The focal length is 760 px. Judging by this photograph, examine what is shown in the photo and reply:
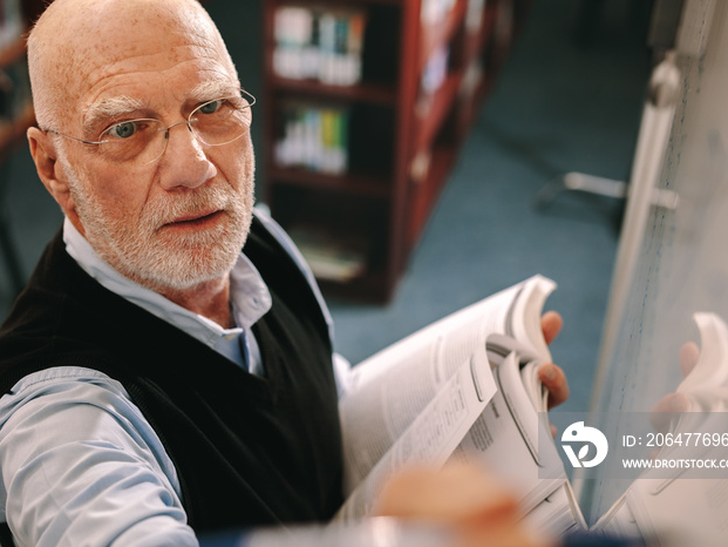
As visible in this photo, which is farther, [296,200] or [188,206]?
[296,200]

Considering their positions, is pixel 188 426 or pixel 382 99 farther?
pixel 382 99

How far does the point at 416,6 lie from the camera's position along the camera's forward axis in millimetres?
2647

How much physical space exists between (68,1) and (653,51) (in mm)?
1029

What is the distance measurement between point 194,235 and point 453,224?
278 centimetres

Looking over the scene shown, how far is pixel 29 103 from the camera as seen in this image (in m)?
4.17

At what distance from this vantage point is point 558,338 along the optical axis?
116 inches

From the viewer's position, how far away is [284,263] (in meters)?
1.32

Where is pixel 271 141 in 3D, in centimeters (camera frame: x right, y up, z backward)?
(-36, 52, -299)

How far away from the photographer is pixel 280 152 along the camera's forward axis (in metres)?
3.06

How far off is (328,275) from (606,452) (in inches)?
93.0

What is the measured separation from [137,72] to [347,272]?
7.32ft

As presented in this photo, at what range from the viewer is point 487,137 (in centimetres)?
447

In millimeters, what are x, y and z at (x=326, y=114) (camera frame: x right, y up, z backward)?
(-145, 615, -2961)

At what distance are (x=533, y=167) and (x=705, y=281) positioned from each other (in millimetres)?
3482

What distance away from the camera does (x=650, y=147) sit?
126 centimetres

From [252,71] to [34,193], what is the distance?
5.70 feet

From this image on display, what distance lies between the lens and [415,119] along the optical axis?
296 centimetres

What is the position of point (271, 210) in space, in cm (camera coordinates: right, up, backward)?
(-39, 26, -320)

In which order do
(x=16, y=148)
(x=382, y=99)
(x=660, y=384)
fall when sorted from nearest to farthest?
1. (x=660, y=384)
2. (x=382, y=99)
3. (x=16, y=148)

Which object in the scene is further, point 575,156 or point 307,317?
point 575,156

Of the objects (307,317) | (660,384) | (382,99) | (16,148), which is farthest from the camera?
(16,148)

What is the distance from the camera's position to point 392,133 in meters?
2.99
